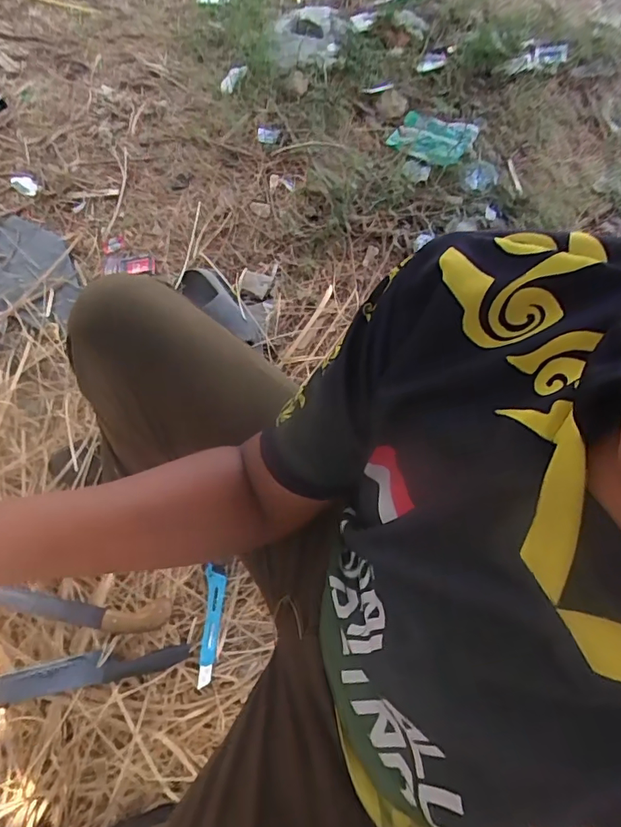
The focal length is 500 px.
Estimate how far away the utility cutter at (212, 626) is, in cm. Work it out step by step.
Edges: (215, 564), (208, 685)
Physical size across the line of sight ≈ 18.6 cm
Size in the image = √((215 − 208)² + (685 − 564)²) = 121 px
Distance from the camera = focal length × physical size ÷ size in the image = 500 × 18.6 ÷ 121 = 76.9 cm
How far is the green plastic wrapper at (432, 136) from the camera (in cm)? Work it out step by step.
Edges: (392, 133), (470, 149)
Physical size across the line of sight ≈ 17.2 cm
Size in the image = √((470 − 392)² + (149 − 133)²) = 80 px
Distance from the camera = focal length × physical size ÷ size in the image = 500 × 17.2 ÷ 80 = 107.5 cm
